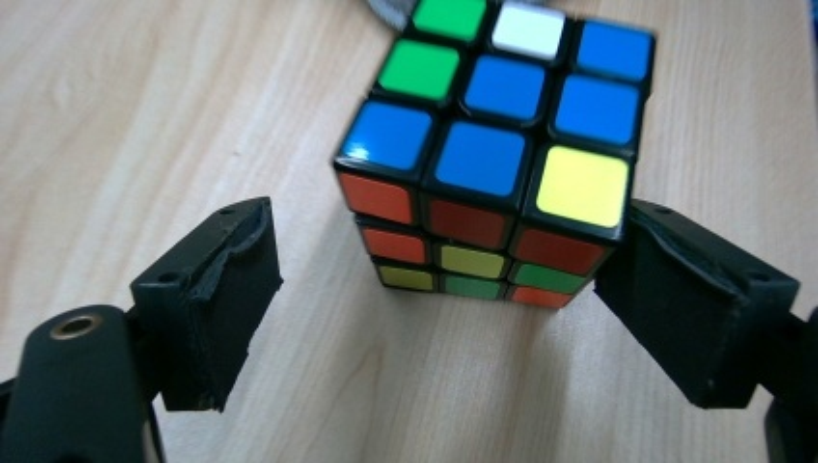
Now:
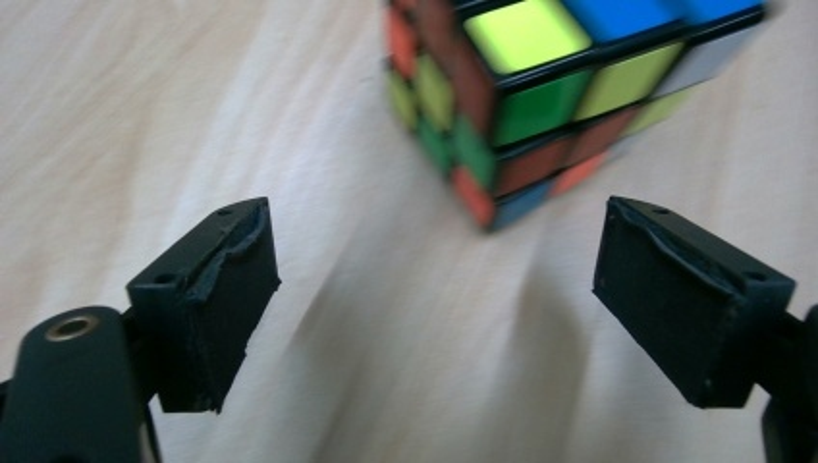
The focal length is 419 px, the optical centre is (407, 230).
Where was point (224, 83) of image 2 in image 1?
[104, 171]
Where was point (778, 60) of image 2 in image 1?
hidden
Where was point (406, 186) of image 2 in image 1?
hidden
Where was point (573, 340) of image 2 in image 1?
[424, 381]
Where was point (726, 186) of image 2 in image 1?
hidden
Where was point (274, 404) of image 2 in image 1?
out of view
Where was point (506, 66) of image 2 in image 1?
moved
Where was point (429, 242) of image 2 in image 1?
[291, 303]
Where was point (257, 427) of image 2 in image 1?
out of view
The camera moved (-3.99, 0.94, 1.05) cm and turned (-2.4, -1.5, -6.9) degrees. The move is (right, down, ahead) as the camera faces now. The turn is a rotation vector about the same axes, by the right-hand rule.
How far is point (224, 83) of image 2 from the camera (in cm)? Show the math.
In image 1: (104, 171)
Lens distortion: small
Corrected for the turn = (104, 171) rotated by (2.4, 1.5, 6.9) degrees = (128, 119)
Disparity in x = 128 − 224 = -96 px
Pixels from centre = 128 − 407 = -279 px
Depth = (focal length × move right − pixels from centre × move ahead) ÷ disparity = (419 × (-3.99) − (-279) × 1.05) ÷ (-96) = (-1671.81 − (-292.95)) ÷ (-96) = -1378.86 ÷ (-96) = 14.4 cm
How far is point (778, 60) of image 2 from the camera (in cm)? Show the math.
In image 1: hidden, so can't triangulate
Depth ≈ 14.2 cm
